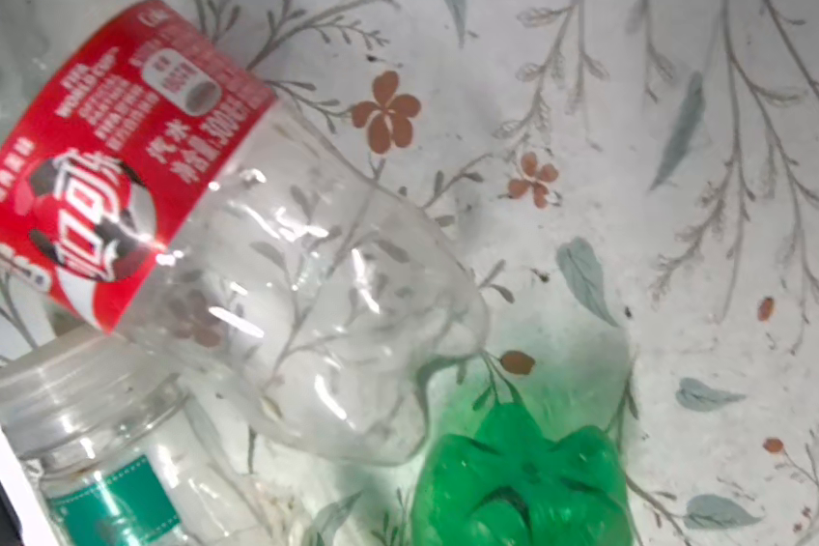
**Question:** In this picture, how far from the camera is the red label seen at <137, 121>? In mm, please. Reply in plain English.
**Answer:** Looking through the camera, the red label seen at <137, 121> is about 116 mm away.

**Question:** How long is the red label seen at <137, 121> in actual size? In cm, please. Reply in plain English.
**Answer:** The longest measurement of the red label seen at <137, 121> is around 5.4 cm.

